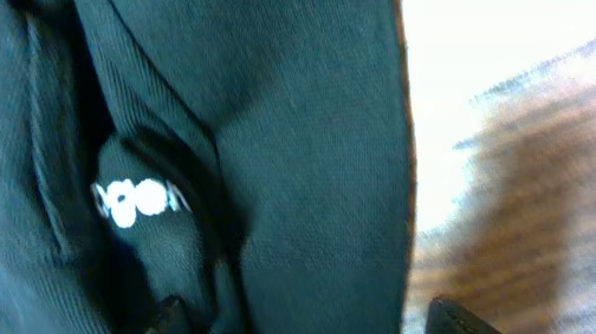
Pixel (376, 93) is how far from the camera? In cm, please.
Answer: 9 cm
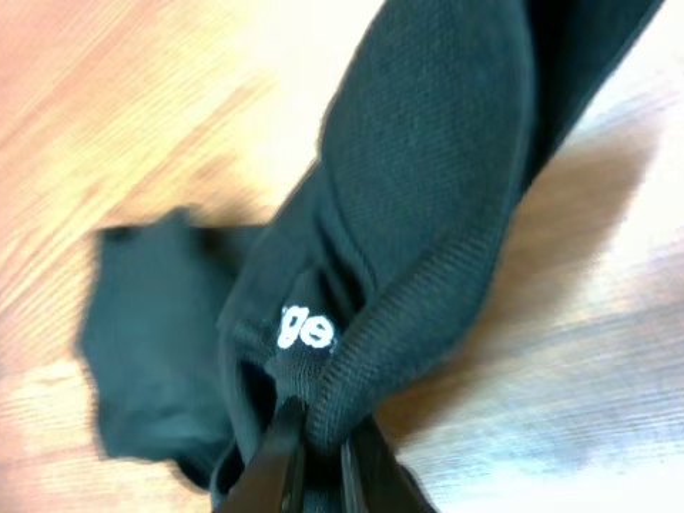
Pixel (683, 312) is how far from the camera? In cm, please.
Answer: 20 cm
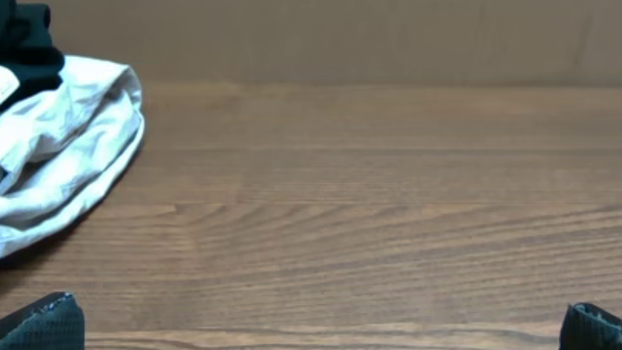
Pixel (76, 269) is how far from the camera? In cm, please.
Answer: 34 cm
